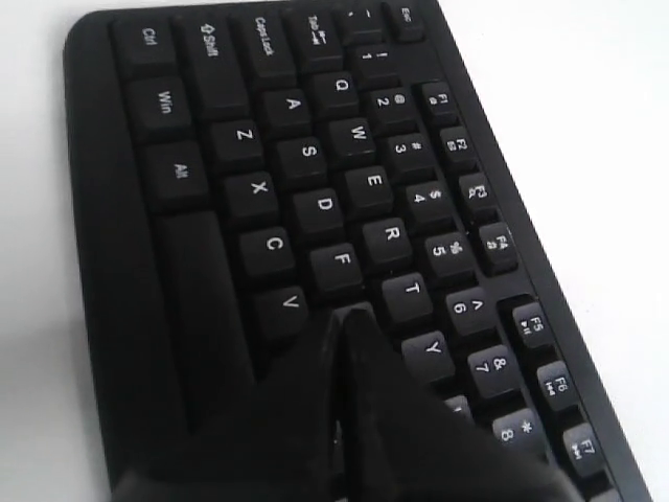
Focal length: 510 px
The gripper needs to line up with the keyboard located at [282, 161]; what side-to-side move does that take (mm)? Return JSON. Count left as positive.
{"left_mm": 17}
Would you say the end effector should go up or down, in its camera view, to point directly at the keyboard? Return JSON.
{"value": "up"}
How far does the arm still need to advance before the fingertips are even with the keyboard (mm)? Return JSON.
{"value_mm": 62}
